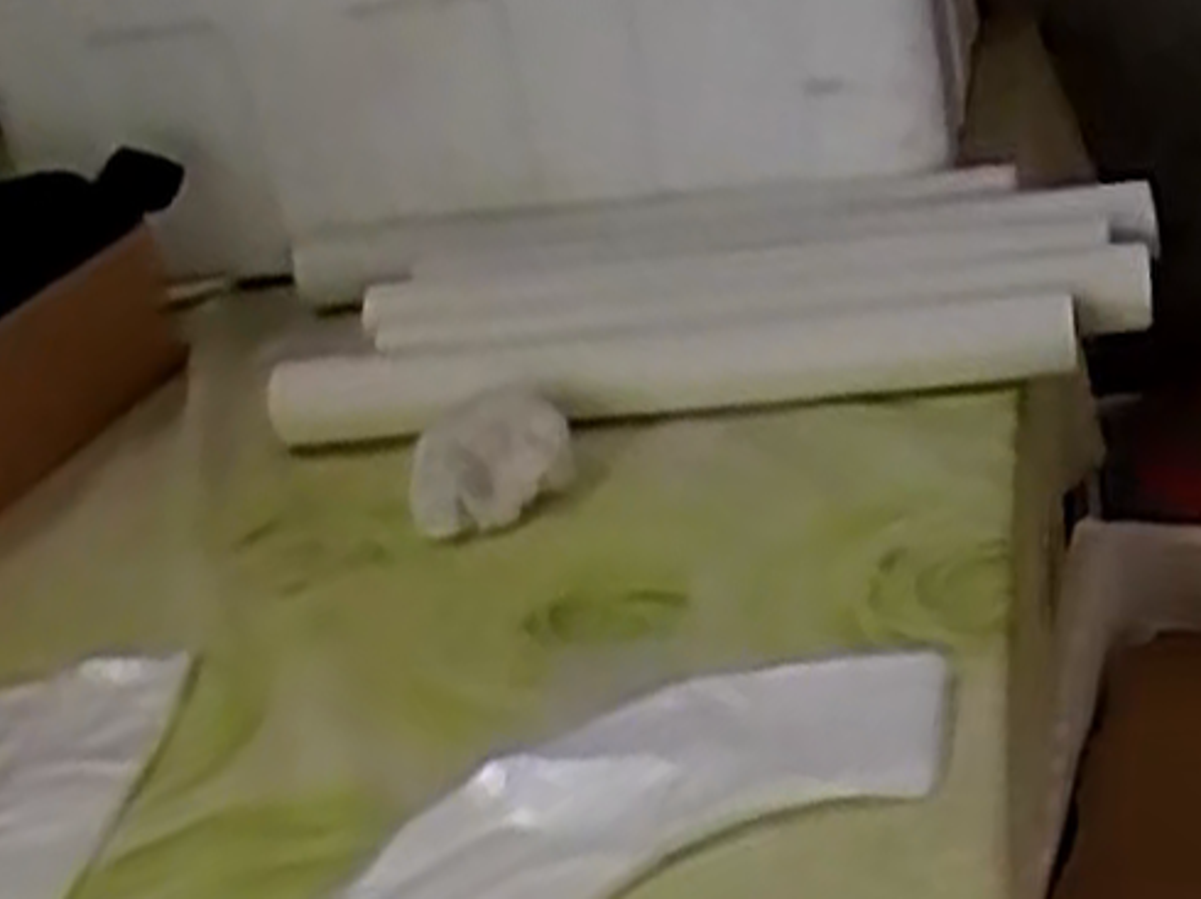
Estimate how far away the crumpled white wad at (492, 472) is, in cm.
77.7
